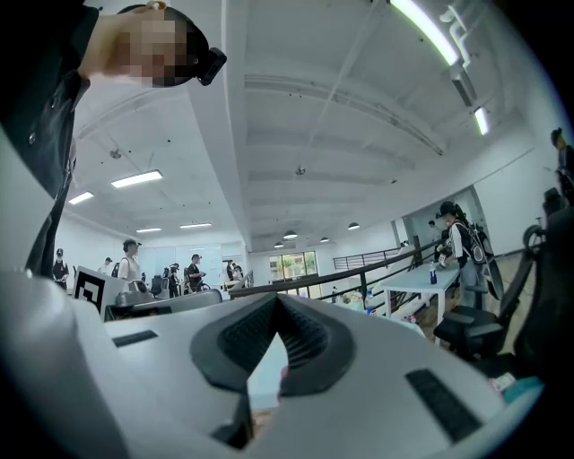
* **the point at [347, 193] camera range:** 16.6 feet
* **straight-line distance the point at [352, 119] to the point at [354, 166]:** 5.6 feet
* **dist the point at [347, 193] to the point at [355, 186]:** 1.5 feet
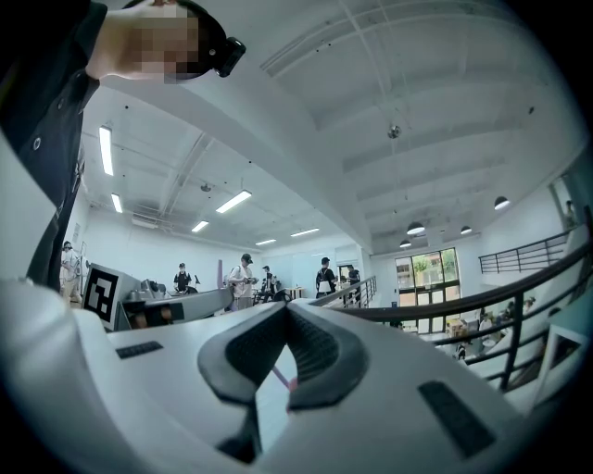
* **the point at [241, 193] camera range:** 8.3 feet
* **straight-line distance the point at [381, 150] to the point at [296, 201]:** 9.1 feet
* **dist the point at [163, 237] to the point at [368, 188]:** 24.5 feet
